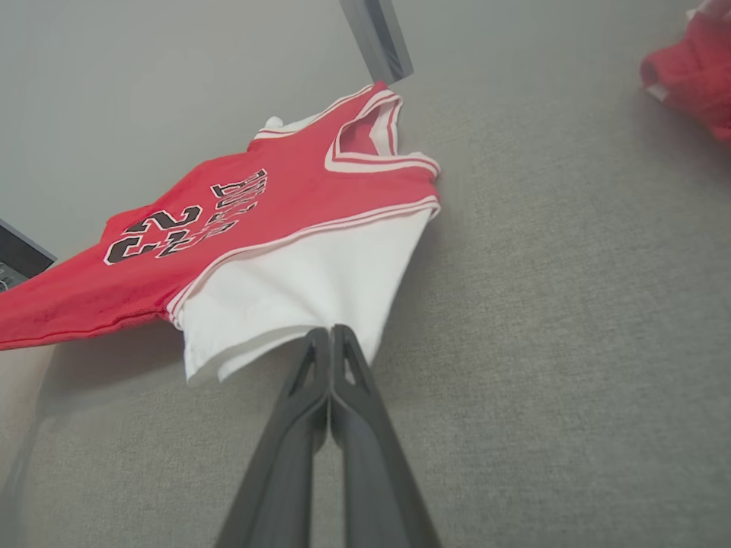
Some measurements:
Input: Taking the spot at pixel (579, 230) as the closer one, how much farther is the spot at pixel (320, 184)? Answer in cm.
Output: around 8.0 centimetres
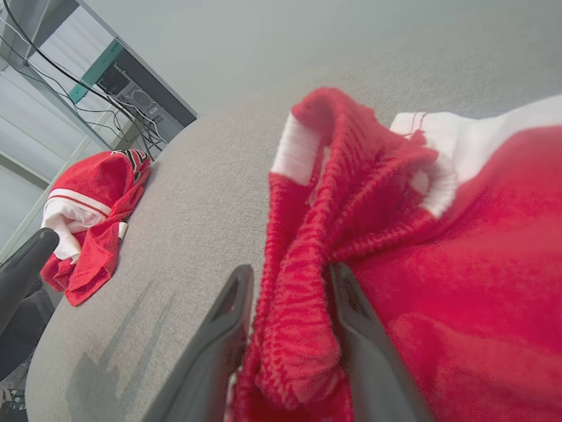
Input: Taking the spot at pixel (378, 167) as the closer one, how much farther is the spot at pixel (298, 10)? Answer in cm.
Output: around 48.3 centimetres
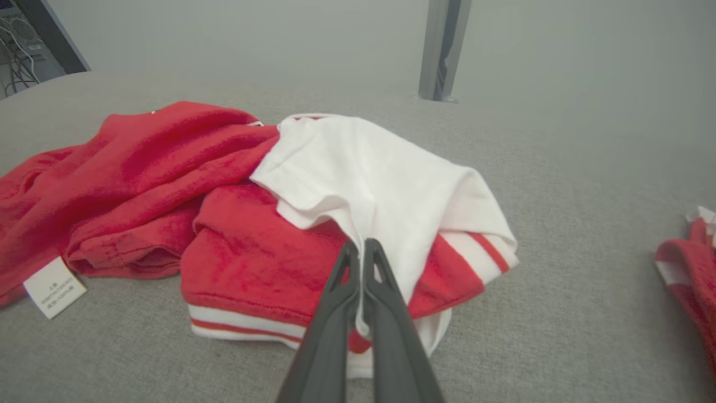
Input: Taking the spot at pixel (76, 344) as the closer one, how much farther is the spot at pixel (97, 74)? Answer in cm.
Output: around 28.5 centimetres
